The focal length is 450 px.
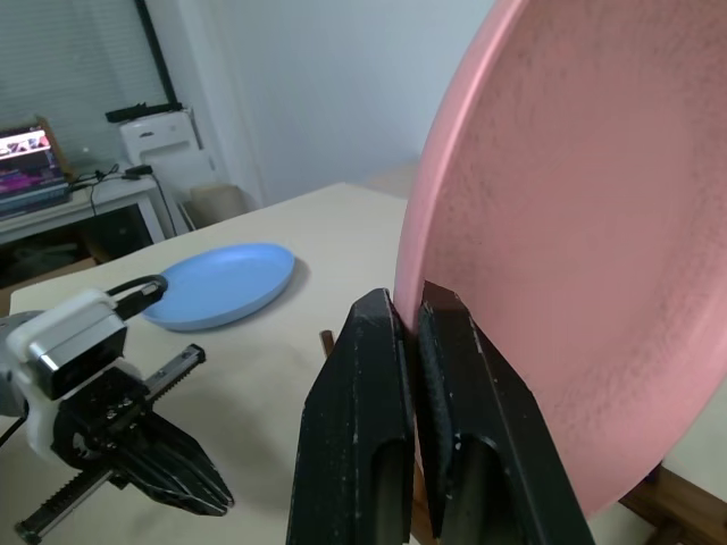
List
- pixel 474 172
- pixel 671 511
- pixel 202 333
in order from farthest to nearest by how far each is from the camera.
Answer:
pixel 202 333 > pixel 671 511 > pixel 474 172

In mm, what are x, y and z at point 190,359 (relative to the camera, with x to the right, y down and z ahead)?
(-108, 56, 289)

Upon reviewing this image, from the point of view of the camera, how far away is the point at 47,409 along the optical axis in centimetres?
22.9

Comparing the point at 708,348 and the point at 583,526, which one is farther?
the point at 708,348

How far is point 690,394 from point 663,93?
114 millimetres

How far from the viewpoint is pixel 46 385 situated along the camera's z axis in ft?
0.723

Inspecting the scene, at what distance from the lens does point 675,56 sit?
0.123m

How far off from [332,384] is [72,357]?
0.209m

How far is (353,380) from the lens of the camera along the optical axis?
0.066 metres

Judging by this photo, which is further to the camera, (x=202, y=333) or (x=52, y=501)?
(x=202, y=333)

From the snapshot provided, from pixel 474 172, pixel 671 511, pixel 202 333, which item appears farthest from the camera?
pixel 202 333

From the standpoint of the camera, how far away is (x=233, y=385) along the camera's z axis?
0.392m

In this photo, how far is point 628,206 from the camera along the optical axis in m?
0.139

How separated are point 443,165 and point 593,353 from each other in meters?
0.119

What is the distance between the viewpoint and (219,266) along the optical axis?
62.8 cm

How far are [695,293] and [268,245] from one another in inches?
20.65

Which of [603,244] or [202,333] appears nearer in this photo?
[603,244]

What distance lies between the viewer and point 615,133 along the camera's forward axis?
4.87 inches

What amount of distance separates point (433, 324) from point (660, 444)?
147mm

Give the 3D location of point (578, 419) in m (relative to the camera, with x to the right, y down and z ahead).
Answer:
(0.077, 0.052, 0.156)

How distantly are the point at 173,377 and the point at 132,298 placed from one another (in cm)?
5.5

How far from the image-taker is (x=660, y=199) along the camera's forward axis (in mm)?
148

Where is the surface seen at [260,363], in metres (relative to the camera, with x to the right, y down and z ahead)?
(-0.089, 0.085, 0.415)
